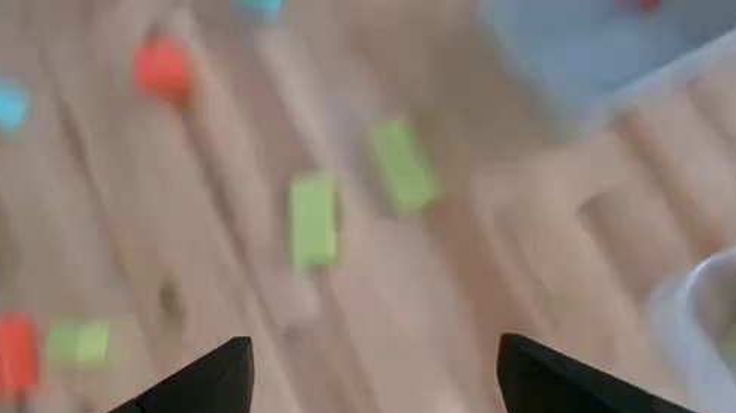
Given the gripper's current pointing direction, how far ahead of the fingertips is the red-orange bar block at (x=6, y=346)? Reply in plain English.
Measured along the approach axis, the fingertips are short of the red-orange bar block at (x=6, y=346) by 24.6 centimeters.
left/right distance from the fingertips to the lime green block at (x=410, y=186)
Reply in plain English.
The left/right gap between the gripper fingers and the lime green block at (x=410, y=186) measures 4.1 centimeters right.
how far ahead along the gripper direction is the lime green block at (x=410, y=186)
Reply in plain English.
Along the gripper's pointing direction, the lime green block at (x=410, y=186) lies ahead of the fingertips by 24.4 centimeters.
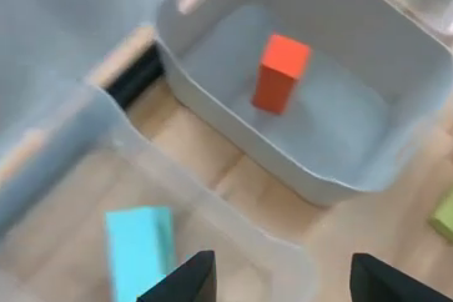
Given the gripper's current pointing direction, how far ahead of the fingertips is the red-orange block at (x=287, y=54)? Reply in plain English.
Measured along the approach axis, the fingertips are short of the red-orange block at (x=287, y=54) by 21.0 centimeters.
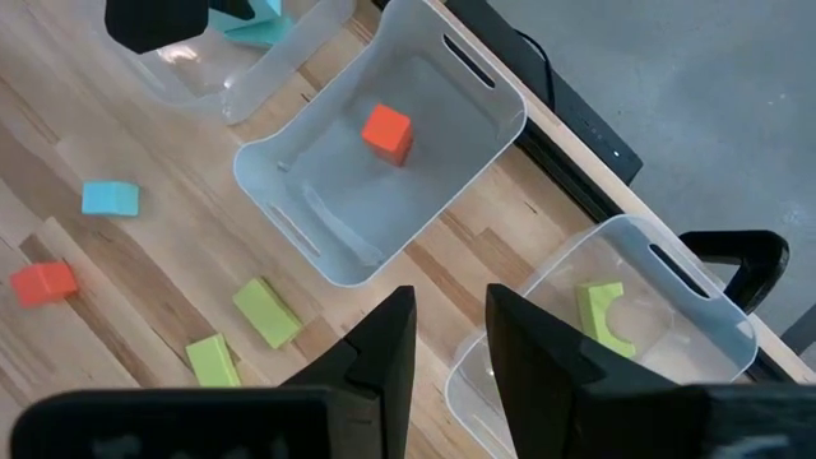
Given the gripper's current pointing direction, how far ahead of the fingertips is the blue block at (x=109, y=196)? Reply in plain English.
Measured along the approach axis, the fingertips are short of the blue block at (x=109, y=196) by 26.2 centimeters.
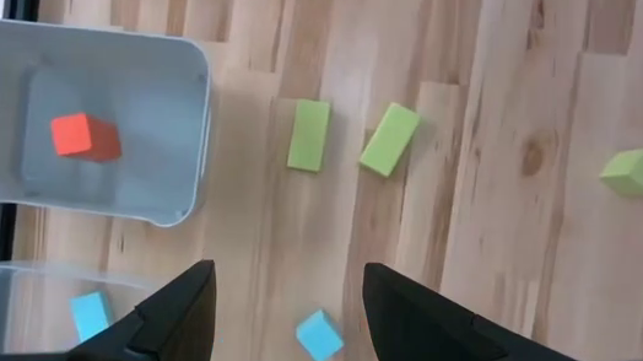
Given the gripper's current pointing direction, how far ahead of the fingertips is the small red-orange cube at (x=86, y=141)? Reply in plain English.
Measured along the approach axis, the fingertips are short of the small red-orange cube at (x=86, y=141) by 21.1 centimeters.
